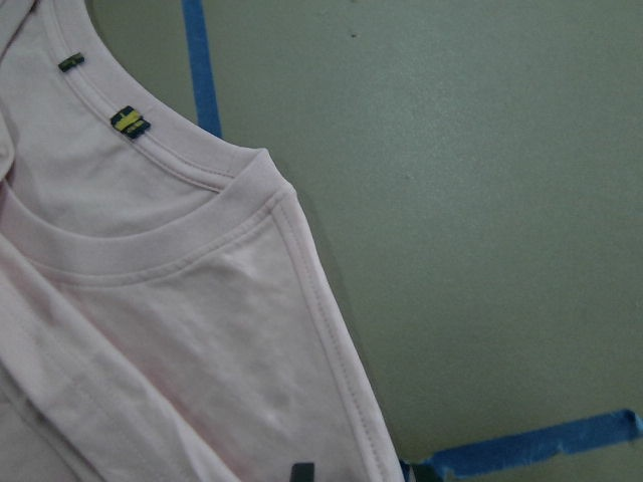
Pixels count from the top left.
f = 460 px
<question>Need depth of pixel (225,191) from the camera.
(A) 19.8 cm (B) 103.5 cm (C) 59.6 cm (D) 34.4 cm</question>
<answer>A</answer>
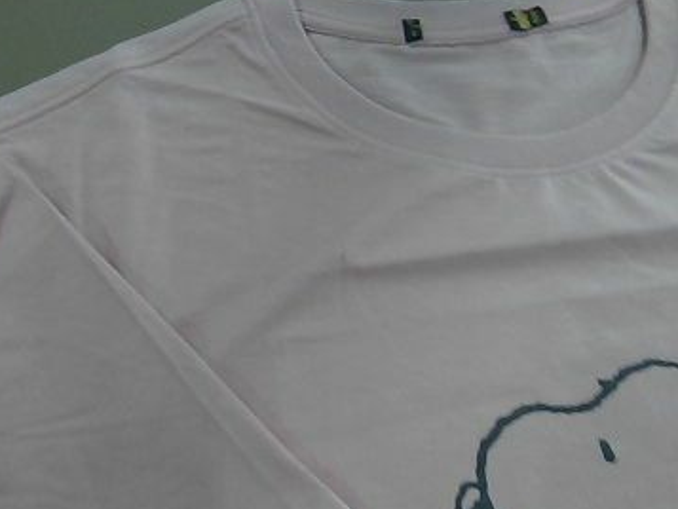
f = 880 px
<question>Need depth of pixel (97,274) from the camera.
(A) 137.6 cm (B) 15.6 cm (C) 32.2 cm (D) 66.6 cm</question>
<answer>C</answer>
